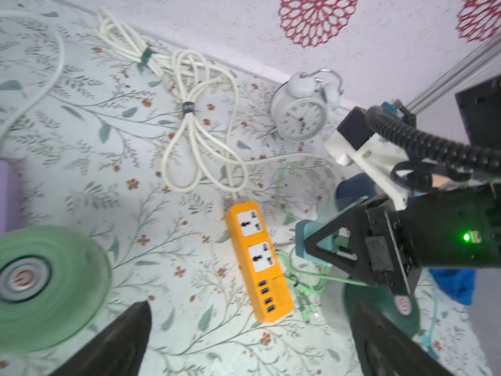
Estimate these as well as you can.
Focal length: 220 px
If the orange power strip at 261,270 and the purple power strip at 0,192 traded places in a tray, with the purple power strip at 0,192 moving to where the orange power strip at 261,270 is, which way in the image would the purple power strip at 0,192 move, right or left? right
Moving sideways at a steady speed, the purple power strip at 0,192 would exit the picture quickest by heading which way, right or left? left
